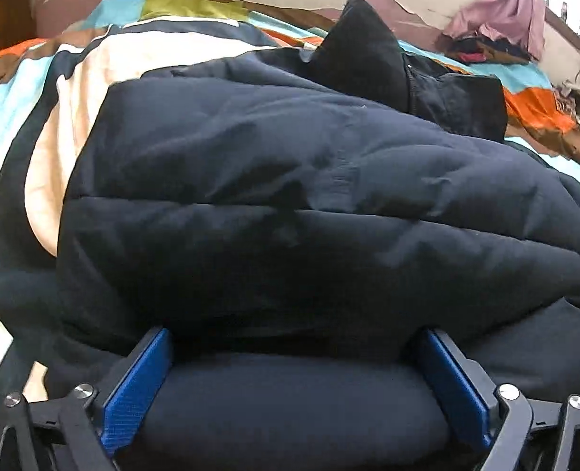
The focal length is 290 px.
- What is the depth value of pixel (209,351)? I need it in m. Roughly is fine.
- Looks like 0.11 m.
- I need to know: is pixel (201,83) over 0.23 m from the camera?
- no
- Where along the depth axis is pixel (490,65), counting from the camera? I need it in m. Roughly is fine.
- About 0.61 m from the camera.
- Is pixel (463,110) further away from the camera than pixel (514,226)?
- yes
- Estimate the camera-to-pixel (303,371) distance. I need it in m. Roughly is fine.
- The depth is 0.09 m.
